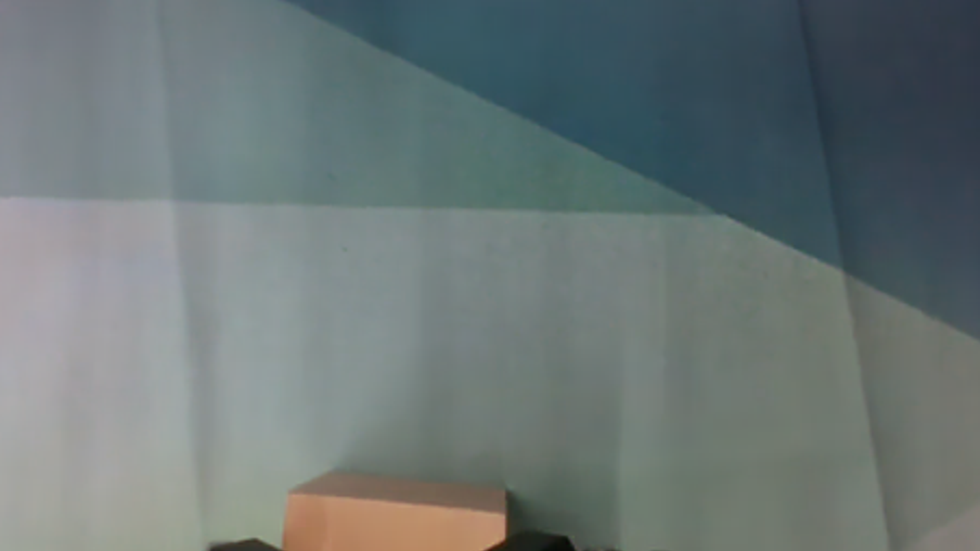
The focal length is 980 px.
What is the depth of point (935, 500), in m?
0.302
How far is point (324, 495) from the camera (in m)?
0.261
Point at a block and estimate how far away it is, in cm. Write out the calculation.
Position in the image: (374, 526)
Edge pixels: (285, 529), (506, 529)
Span in the image = 506 − 285 = 221 px
Real span ≈ 5.8 cm
Distance = focal length × real span ÷ span in the image = 980 × 5.8 ÷ 221 = 25.7 cm
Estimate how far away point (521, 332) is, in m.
0.318
